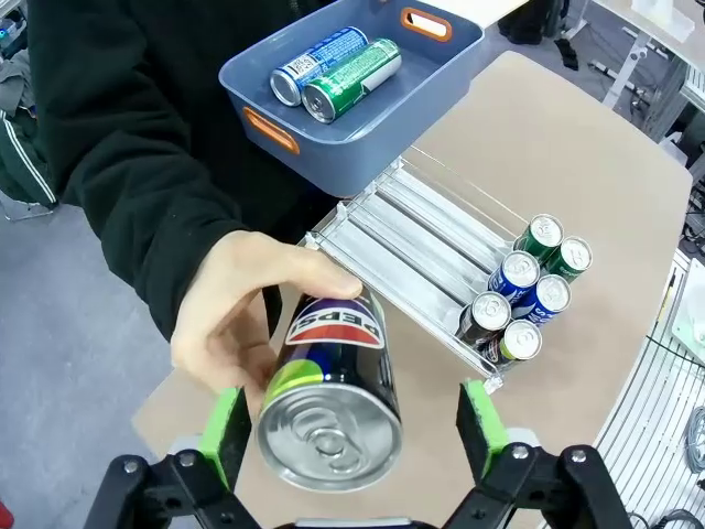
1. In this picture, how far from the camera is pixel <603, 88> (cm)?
209.3 centimetres.
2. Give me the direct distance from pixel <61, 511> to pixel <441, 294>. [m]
1.854 metres.
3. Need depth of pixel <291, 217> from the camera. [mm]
702 millimetres.
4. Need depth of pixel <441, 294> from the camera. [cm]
61.7 centimetres.
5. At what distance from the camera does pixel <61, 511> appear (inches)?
45.2 inches.
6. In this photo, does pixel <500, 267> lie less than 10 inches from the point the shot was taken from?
No.
